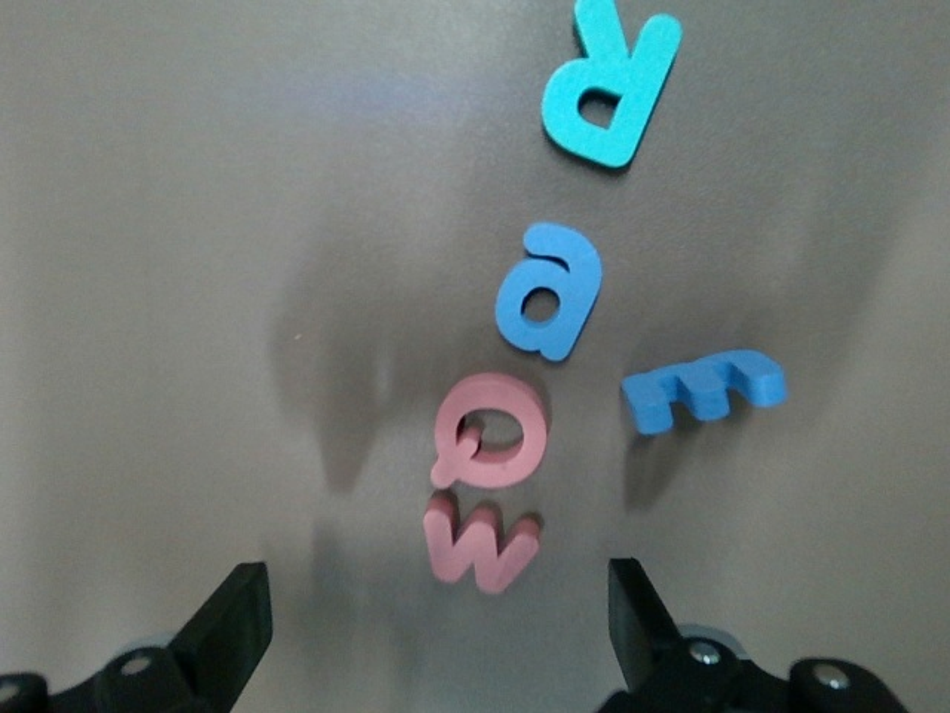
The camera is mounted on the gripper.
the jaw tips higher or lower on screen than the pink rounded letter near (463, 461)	lower
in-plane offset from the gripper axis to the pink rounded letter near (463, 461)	7 mm to the right and 31 mm up
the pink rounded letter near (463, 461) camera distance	163 mm
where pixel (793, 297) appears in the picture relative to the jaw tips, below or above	above
